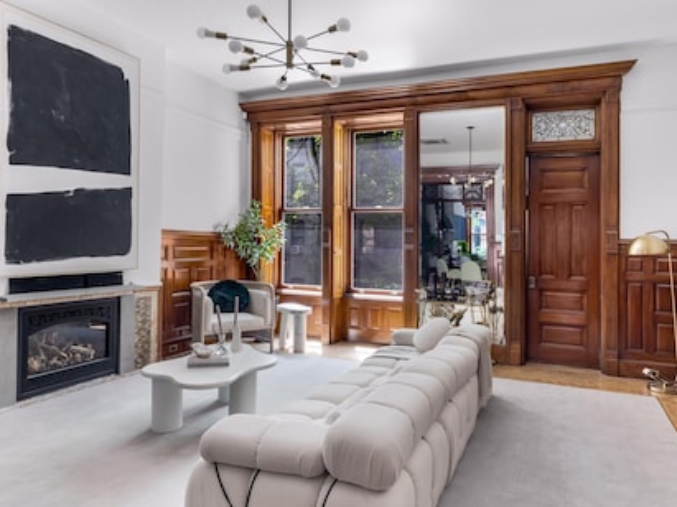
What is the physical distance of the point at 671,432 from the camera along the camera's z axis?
125 inches

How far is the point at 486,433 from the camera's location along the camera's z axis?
10.6ft

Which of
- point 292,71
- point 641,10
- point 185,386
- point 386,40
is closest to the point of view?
point 185,386

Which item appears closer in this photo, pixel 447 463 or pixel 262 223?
pixel 447 463

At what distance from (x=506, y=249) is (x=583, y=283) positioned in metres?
0.88

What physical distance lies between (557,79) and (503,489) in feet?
13.2

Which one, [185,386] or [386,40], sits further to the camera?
[386,40]

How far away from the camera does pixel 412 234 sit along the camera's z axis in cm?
559

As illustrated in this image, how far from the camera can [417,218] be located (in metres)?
5.56

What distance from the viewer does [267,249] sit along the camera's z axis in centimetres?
623

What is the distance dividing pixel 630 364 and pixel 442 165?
2848 mm

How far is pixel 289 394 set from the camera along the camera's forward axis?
4.15 m

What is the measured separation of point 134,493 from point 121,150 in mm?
3199

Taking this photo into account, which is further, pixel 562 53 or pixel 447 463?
pixel 562 53

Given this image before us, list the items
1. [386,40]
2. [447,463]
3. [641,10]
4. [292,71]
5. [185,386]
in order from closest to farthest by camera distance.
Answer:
[447,463]
[185,386]
[641,10]
[386,40]
[292,71]

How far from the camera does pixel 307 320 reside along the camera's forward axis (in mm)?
6344

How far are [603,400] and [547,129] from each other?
9.17 feet

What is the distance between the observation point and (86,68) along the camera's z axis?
4.34 m

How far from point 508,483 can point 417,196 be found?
3.55 metres

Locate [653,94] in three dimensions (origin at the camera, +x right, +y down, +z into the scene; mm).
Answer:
(3103, -1566, 4472)

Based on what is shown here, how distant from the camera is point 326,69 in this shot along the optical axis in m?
5.50

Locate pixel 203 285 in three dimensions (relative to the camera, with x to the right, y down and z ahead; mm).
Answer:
(-1519, 359, 5720)

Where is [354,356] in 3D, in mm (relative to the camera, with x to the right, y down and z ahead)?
(201, 1141, 5460)
